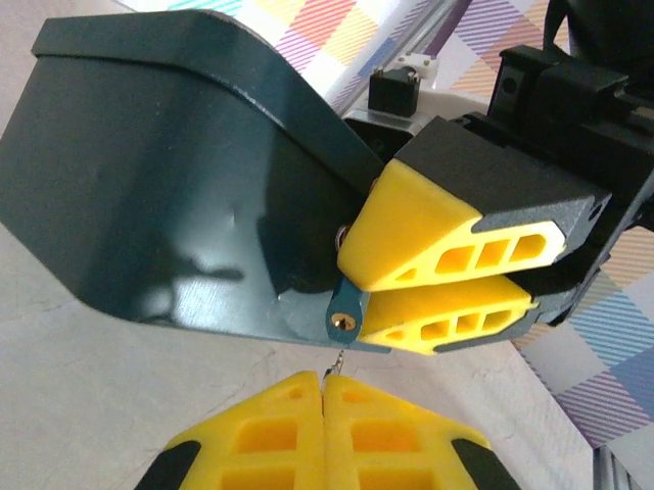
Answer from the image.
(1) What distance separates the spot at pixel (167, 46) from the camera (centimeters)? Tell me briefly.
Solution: Maybe 9.1 cm.
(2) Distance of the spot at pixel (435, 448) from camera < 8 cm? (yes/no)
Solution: Yes.
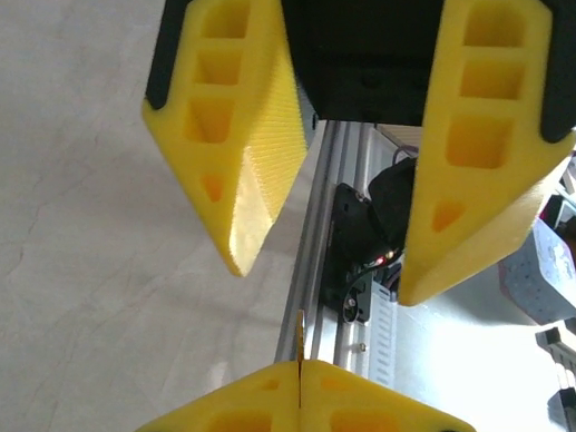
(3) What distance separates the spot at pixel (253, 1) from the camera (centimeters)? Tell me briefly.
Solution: Maybe 9.4 cm.
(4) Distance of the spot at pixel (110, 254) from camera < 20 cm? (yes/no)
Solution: No.
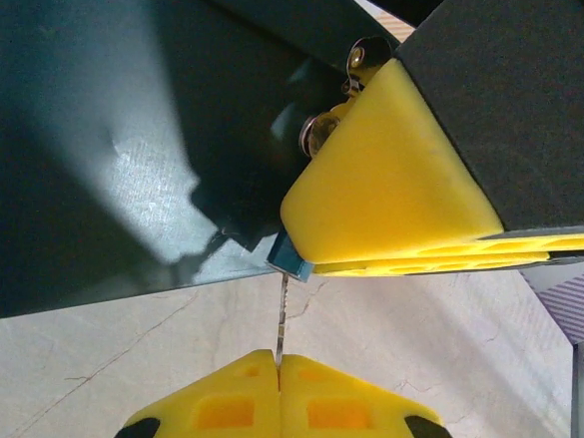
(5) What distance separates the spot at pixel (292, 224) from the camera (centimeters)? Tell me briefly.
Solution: Maybe 9.2 cm.
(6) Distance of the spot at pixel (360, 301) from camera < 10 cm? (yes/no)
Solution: No.
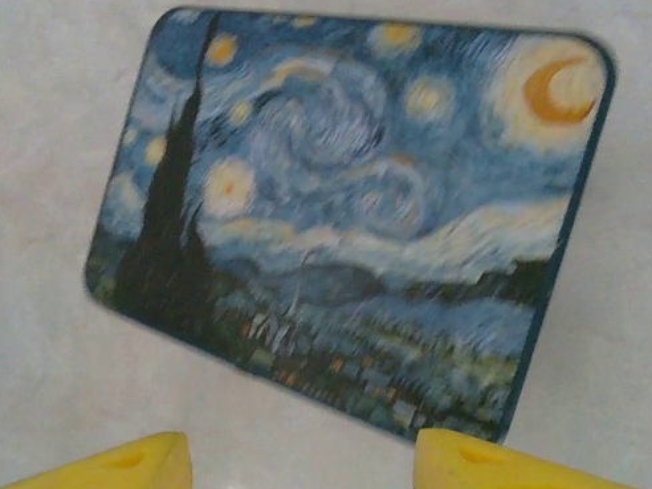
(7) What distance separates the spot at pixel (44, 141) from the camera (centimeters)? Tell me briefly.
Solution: Maybe 34.4 cm.
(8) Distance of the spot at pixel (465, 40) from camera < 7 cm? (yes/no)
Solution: No.
